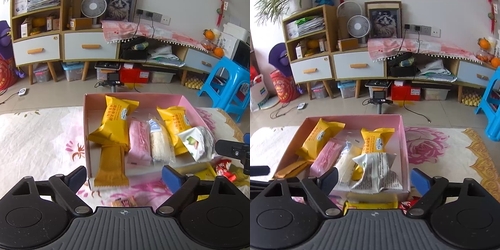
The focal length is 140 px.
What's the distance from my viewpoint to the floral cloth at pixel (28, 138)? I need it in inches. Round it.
Looks like 10 in.
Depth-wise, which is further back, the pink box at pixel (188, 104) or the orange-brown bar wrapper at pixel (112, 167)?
The pink box is the more distant one.
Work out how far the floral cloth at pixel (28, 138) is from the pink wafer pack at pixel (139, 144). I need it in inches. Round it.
9 in
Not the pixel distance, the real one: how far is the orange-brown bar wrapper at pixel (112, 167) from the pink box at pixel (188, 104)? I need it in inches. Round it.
roughly 10 in
